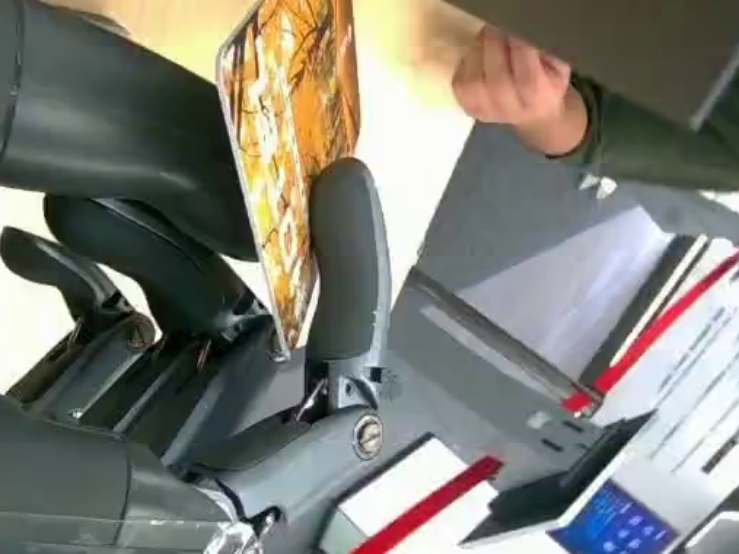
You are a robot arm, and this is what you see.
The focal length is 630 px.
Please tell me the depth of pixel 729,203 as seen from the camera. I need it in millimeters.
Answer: 3287 millimeters
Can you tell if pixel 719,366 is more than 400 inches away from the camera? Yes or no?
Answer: no
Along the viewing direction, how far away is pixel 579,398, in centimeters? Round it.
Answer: 198 centimeters
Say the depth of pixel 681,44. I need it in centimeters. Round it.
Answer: 28 centimeters
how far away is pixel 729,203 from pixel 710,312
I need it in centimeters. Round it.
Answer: 378 centimeters
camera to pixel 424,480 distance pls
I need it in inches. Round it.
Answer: 157 inches
